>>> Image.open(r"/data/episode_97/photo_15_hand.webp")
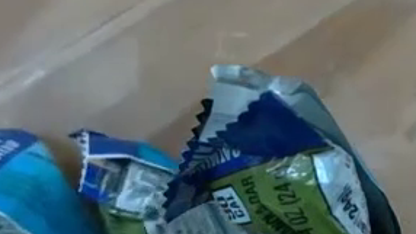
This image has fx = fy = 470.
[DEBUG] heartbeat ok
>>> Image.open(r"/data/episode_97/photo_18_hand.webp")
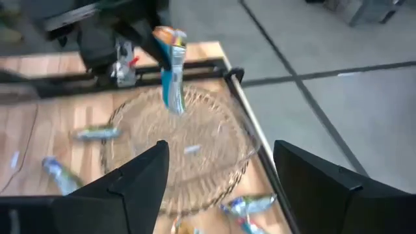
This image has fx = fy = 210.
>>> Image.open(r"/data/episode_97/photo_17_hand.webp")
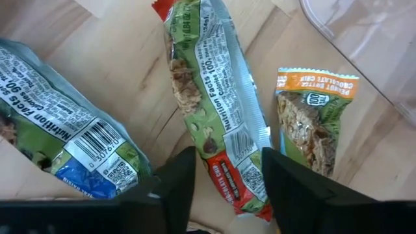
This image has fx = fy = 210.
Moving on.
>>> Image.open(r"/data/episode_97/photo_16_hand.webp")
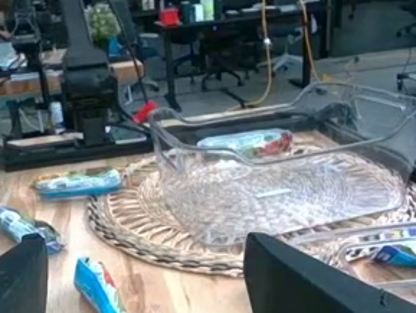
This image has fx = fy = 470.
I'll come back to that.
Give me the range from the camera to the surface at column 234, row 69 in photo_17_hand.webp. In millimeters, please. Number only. 103
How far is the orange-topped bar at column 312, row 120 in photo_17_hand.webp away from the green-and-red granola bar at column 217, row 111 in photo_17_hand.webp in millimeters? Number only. 52
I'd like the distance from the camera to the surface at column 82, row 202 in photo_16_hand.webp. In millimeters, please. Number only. 586
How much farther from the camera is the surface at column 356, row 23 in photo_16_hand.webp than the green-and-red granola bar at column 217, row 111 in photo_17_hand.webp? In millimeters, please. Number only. 5496
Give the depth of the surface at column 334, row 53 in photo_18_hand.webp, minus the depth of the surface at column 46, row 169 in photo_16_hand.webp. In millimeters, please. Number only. 1721
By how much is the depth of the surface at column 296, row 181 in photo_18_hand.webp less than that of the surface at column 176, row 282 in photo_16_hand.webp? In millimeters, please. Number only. 332
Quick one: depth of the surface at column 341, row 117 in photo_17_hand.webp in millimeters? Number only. 137
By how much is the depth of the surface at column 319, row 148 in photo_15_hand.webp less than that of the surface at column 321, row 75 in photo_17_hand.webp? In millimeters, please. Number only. 41
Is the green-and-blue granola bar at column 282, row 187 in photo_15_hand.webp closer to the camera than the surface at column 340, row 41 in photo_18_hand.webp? yep
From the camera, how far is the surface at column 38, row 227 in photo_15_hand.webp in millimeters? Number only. 126
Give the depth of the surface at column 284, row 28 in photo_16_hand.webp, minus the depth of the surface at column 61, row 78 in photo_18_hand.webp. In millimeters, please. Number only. 4766
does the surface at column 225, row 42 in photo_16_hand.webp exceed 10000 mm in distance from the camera nope
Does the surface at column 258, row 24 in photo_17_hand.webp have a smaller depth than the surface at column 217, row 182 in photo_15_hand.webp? nope
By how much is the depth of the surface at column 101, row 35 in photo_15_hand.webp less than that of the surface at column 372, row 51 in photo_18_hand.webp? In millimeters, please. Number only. 2438
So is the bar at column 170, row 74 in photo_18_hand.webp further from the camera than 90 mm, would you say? yep
